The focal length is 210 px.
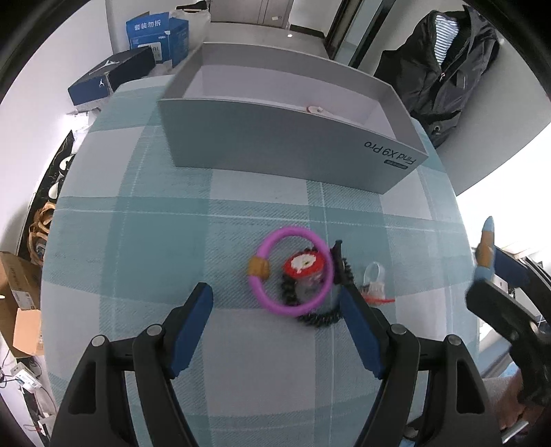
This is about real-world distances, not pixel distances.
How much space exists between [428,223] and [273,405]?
0.214m

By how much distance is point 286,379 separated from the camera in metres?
0.111

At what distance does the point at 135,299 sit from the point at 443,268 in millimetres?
264

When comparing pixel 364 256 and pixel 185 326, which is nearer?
pixel 185 326

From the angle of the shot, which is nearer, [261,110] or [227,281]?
[261,110]

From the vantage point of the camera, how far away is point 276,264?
0.135 meters

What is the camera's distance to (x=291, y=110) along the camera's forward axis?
97 millimetres

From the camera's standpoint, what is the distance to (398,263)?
0.155 metres

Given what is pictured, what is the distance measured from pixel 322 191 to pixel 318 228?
3.2 cm

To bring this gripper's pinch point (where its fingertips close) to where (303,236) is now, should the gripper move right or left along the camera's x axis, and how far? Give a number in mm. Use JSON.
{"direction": "right", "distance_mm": 18}

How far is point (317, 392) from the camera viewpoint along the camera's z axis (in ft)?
0.363

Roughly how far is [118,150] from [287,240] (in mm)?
163

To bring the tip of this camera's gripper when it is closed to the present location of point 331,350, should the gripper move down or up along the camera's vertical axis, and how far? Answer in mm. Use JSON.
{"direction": "down", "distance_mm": 42}

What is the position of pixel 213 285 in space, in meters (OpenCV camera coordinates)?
(-0.037, 0.031, 0.122)

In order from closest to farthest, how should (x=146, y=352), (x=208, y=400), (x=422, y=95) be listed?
(x=146, y=352) → (x=208, y=400) → (x=422, y=95)

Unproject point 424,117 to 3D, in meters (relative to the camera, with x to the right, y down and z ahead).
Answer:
(0.310, -0.245, 0.310)

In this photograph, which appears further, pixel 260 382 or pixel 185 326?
pixel 260 382

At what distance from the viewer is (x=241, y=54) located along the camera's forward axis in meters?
0.131

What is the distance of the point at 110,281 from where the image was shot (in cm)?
10.6

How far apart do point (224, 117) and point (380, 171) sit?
0.116 metres

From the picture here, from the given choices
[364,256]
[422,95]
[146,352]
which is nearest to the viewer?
[146,352]

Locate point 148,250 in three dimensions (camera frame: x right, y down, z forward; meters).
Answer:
(-0.081, 0.010, 0.119)

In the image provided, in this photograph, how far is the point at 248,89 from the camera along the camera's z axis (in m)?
0.167

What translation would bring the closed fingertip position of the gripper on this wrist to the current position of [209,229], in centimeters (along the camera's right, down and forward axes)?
(-4.2, -3.8, 0.2)

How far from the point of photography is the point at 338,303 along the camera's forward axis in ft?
0.439

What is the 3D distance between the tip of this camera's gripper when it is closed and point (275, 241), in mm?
30

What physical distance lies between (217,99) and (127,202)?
0.316ft
